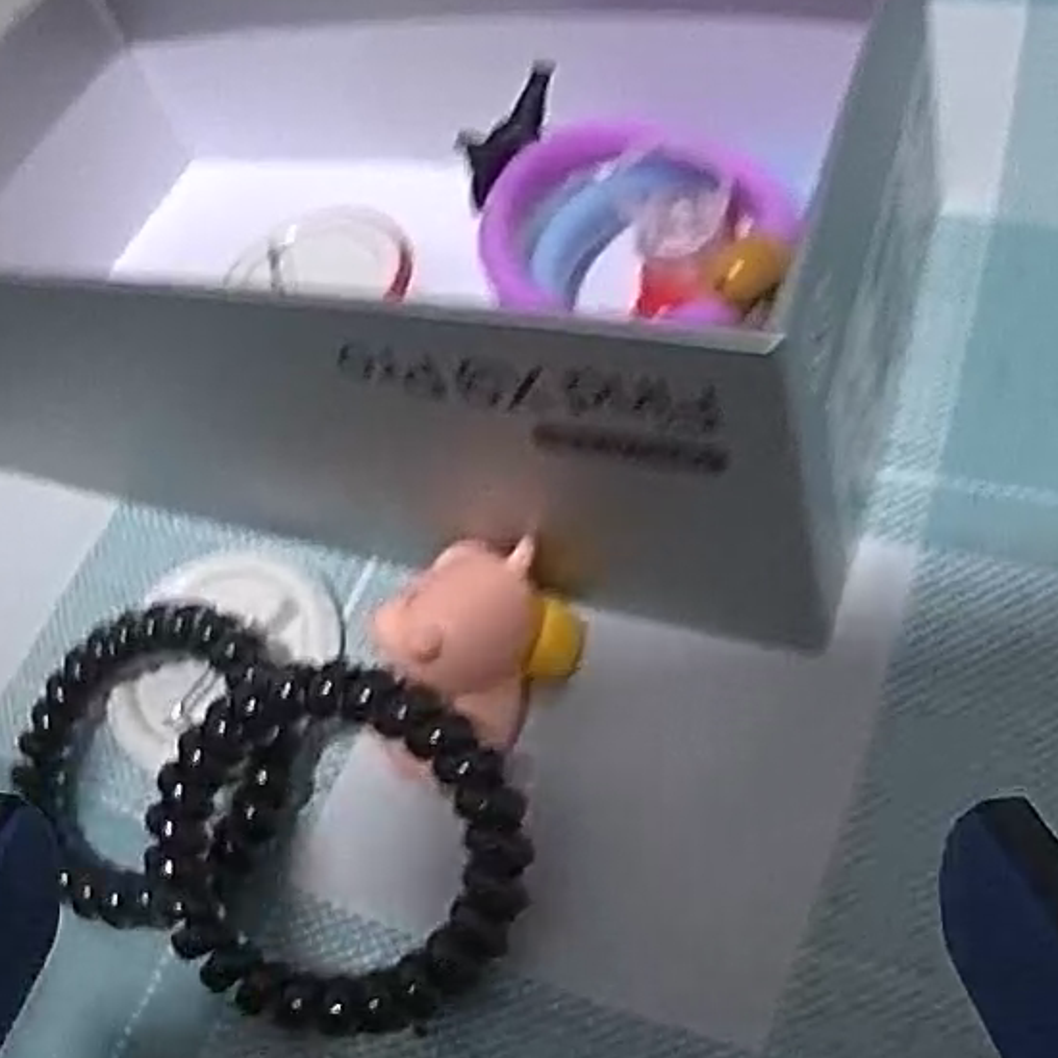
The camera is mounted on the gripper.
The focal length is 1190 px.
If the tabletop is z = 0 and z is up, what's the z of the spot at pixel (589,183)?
18 mm
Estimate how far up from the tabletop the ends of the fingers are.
27 mm
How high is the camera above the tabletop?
148 mm
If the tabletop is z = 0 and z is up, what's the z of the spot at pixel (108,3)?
49 mm
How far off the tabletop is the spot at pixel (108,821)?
0 mm
